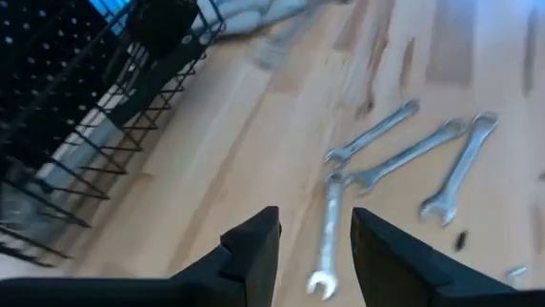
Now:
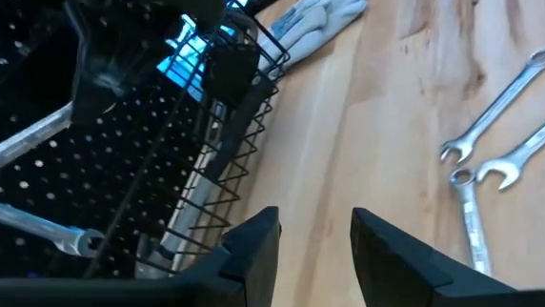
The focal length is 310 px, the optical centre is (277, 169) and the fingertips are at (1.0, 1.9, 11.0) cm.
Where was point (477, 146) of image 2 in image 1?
[352, 158]
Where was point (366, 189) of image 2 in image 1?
[262, 171]
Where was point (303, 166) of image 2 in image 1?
[212, 136]
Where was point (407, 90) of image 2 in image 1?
[317, 96]
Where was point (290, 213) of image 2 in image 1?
[190, 173]
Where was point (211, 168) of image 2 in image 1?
[119, 112]
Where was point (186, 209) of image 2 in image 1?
[80, 147]
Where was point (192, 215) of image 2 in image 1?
[86, 155]
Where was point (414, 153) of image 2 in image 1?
[307, 152]
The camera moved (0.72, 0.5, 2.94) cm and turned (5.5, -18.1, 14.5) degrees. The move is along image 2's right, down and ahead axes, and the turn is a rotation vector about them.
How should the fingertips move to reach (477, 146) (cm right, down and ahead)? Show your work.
Match in image 1: (352, 158)
Lens distortion: small, but there's too little parallax to triangulate reliably
Depth: about 23.3 cm
Right of the camera: about 15.3 cm
Down from the camera: about -1.8 cm
Offset = (right, down, depth) - fingertips = (15.3, -1.8, 23.3) - (1.0, 1.9, 11.0) = (14.3, -3.7, 12.3) cm
Between the fingers? no
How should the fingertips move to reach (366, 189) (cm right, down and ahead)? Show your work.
Match in image 1: (262, 171)
Lens distortion: small
Without the rotation = (262, 171) rotated by (-5.5, 18.1, -14.5) degrees = (366, 192)
Shift in y = 192 - 189 = 3 px, too small to triangulate
Depth: about 27.7 cm
Right of the camera = (x - centre x) * depth / focal length = (366 - 277) * 27.7 / 310 = 8.0 cm
Down from the camera = (y - centre y) * depth / focal length = (189 - 169) * 27.7 / 310 = 1.8 cm
Offset = (right, down, depth) - fingertips = (8.0, 1.8, 27.7) - (1.0, 1.9, 11.0) = (7.0, -0.1, 16.7) cm
Between the fingers? no
